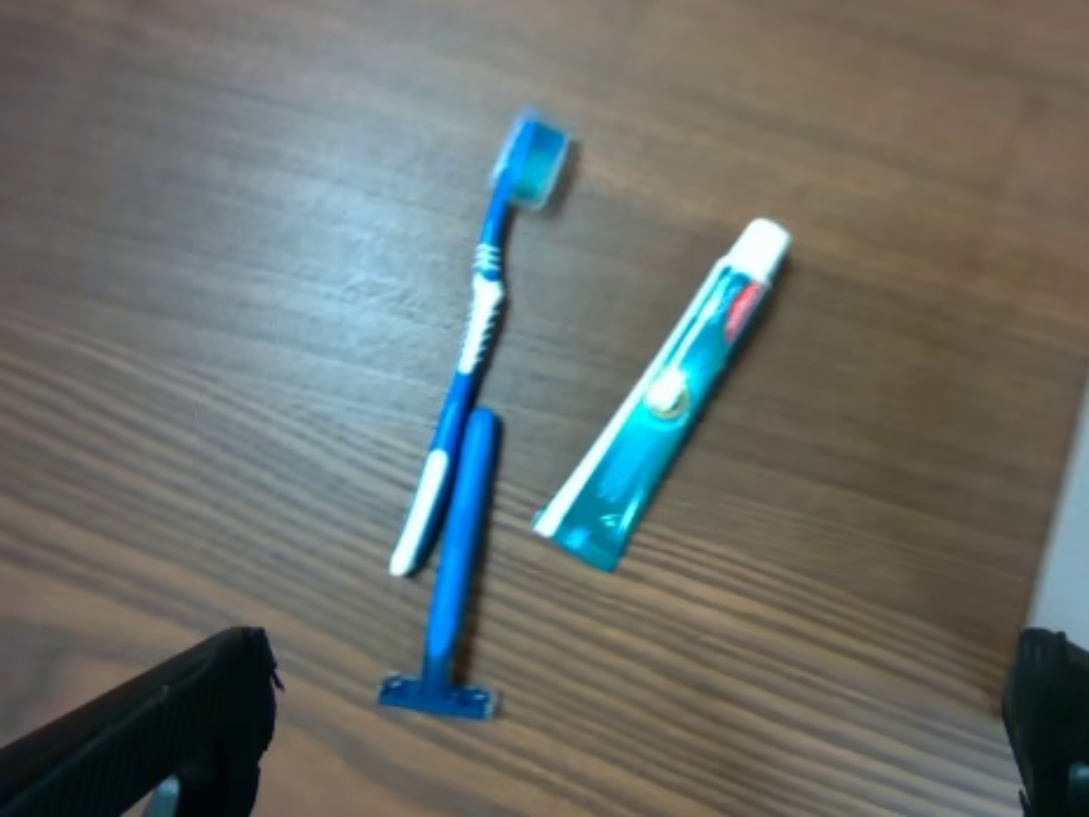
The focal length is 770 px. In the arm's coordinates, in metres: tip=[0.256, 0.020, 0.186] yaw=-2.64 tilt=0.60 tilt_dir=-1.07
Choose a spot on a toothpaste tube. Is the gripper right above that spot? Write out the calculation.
Toothpaste tube: at (587, 520)
Where the gripper would land: (640, 558)
Error right in the image ~ -0.020 m
Error up in the image ~ 0.015 m
Image right, in the arm's axes = (cos(yaw), sin(yaw)) = (cos(-2.64), sin(-2.64)) = (-0.877, -0.481)
Image up, in the arm's axes = (-sin(yaw), cos(yaw)) = (0.481, -0.877)
Move = error right * image right + error up * image up = -0.020 * (-0.877, -0.481) + 0.015 * (0.481, -0.877) = (0.025, -0.004) m
Goal = tip + move = (0.256, 0.020) + (0.025, -0.004) = (0.281, 0.016) m
Distance to move = sqrt(0.025**2 + (-0.004)**2) = 0.025 m
Lined up (within 0.02 m)? 0.025 >= 0.02, so no
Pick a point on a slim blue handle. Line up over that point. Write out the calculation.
Slim blue handle: at (479, 451)
Where the gripper would land: (640, 558)
Error right in the image ~ -0.060 m
Error up in the image ~ 0.040 m
Image right, in the arm's axes = (cos(yaw), sin(yaw)) = (cos(-2.64), sin(-2.64)) = (-0.877, -0.481)
Image up, in the arm's axes = (-sin(yaw), cos(yaw)) = (0.481, -0.877)
Move = error right * image right + error up * image up = -0.060 * (-0.877, -0.481) + 0.040 * (0.481, -0.877) = (0.072, -0.006) m
Goal = tip + move = (0.256, 0.020) + (0.072, -0.006) = (0.328, 0.014) m
Distance to move = sqrt(0.072**2 + (-0.006)**2) = 0.072 m
Lined up to begin with (within 0.02 m)? 0.072 >= 0.02, so no
